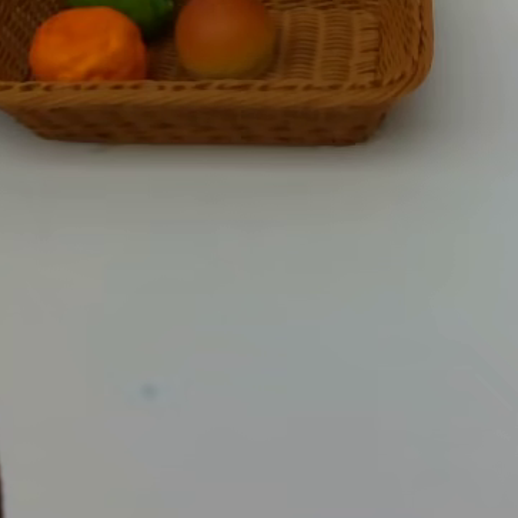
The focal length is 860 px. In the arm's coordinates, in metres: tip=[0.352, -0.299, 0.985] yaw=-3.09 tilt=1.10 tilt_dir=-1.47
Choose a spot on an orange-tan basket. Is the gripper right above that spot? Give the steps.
Orange-tan basket: pixel (189, 119)
Spot straight below the gripper: below the picture
Offset right in the picture ≈ -0.085 m
Offset up in the picture ≈ 0.337 m
Picture right, in the arm's axes = (cos(yaw), sin(yaw)) = (cos(-3.09), sin(-3.09)) = (-0.999, -0.052)
Picture up, in the arm's axes = (-sin(yaw), cos(yaw)) = (0.052, -0.999)
Move = offset right · picture right + offset up · picture up = -0.085 · (-0.999, -0.052) + 0.337 · (0.052, -0.999) = (0.102, -0.332) m
Goal = tip + move = (0.352, -0.299) + (0.102, -0.332) = (0.454, -0.631) m
Distance to move = √(0.102² + (-0.332)²) = 0.347 m
Lined up (within 0.02 m)? 0.347 ≥ 0.02, so no
